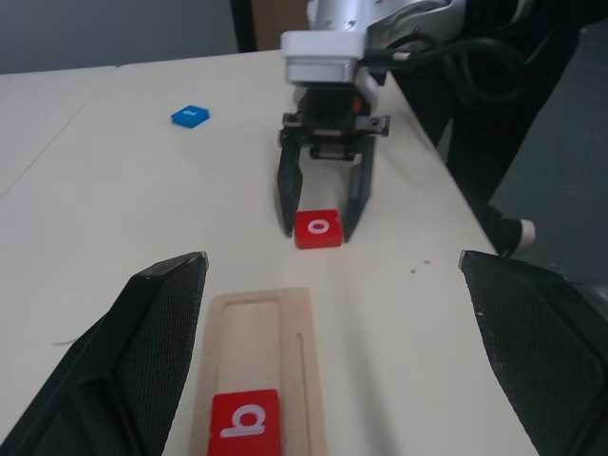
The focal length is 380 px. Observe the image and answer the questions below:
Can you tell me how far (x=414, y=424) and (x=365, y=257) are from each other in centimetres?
10.6

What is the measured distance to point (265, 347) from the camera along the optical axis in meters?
0.21

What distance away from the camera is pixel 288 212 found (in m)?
0.27

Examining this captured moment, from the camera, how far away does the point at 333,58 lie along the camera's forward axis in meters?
0.21

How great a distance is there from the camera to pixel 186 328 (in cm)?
8.6

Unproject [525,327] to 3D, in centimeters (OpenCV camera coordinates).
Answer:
(4.4, 1.9, 7.4)

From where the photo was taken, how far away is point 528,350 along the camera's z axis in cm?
7.3

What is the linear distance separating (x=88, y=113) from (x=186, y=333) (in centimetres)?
46.9

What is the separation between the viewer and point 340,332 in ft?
0.70

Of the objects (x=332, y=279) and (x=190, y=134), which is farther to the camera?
(x=190, y=134)

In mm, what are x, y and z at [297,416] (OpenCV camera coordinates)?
(-3, 89, 179)

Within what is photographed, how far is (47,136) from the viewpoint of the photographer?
41.4 centimetres

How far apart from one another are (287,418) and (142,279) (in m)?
0.13

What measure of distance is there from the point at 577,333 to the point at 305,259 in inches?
7.76

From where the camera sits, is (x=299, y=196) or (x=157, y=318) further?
(x=299, y=196)

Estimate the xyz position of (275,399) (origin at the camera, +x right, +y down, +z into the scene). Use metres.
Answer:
(-0.014, 0.081, 0.178)

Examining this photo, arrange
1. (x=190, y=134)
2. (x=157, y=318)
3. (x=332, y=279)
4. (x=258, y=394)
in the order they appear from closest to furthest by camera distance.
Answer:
(x=157, y=318) < (x=258, y=394) < (x=332, y=279) < (x=190, y=134)

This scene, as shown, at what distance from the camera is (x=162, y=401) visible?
0.07 m

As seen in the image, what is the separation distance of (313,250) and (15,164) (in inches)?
12.87

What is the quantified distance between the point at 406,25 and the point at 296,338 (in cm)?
24.1

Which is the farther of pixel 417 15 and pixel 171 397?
pixel 417 15

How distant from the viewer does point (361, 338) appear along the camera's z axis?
209 millimetres

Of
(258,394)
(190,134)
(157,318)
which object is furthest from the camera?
(190,134)
